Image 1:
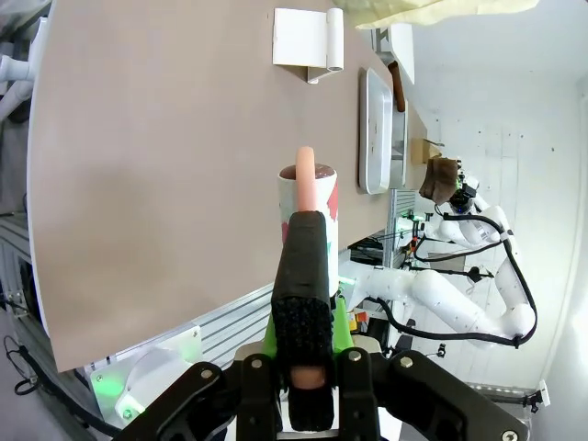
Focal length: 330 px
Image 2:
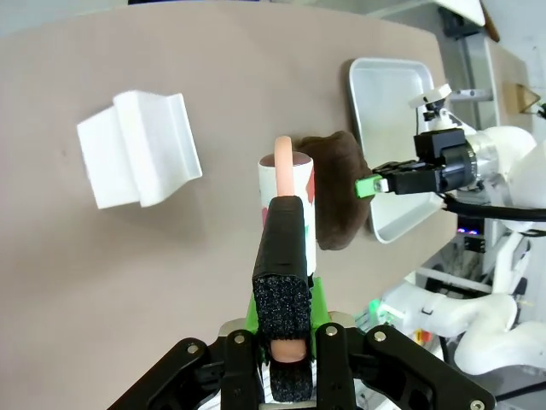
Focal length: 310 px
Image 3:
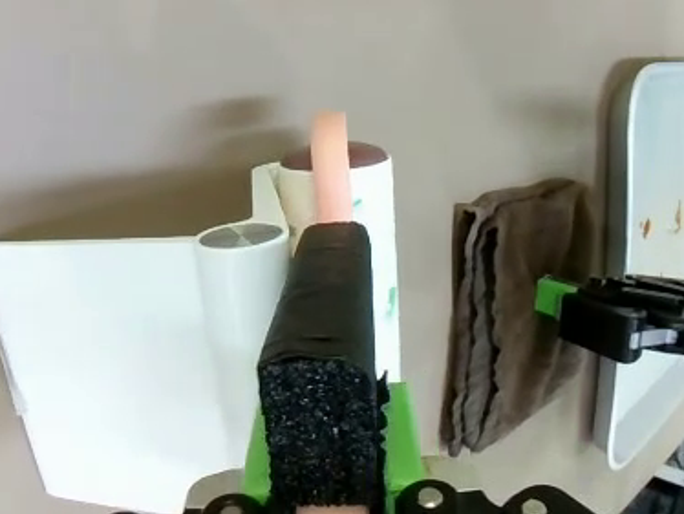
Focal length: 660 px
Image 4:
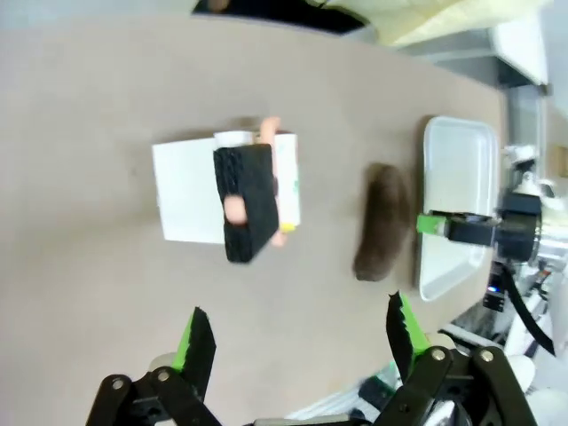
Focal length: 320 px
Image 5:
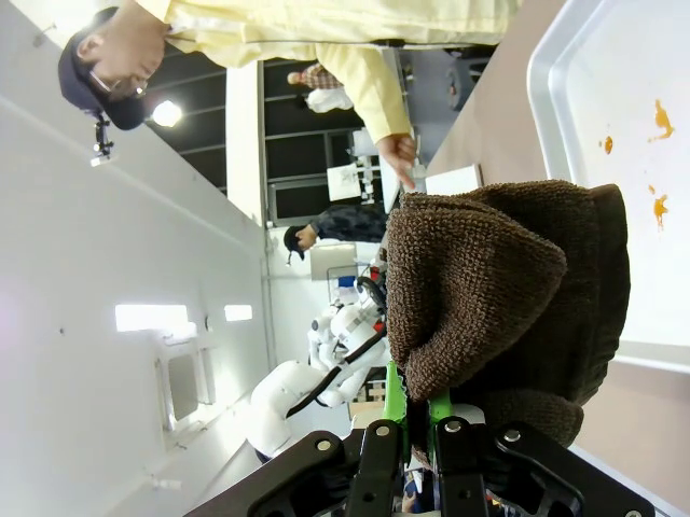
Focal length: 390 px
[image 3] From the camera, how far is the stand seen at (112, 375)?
20.2 centimetres or so.
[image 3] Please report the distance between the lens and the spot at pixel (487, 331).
That's 39.9 centimetres.
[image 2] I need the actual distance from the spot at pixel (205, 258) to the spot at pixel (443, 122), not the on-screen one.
Estimated: 38.6 centimetres.
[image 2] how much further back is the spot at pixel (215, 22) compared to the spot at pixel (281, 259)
24.9 centimetres farther.
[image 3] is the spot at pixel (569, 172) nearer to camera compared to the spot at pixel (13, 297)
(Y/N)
N
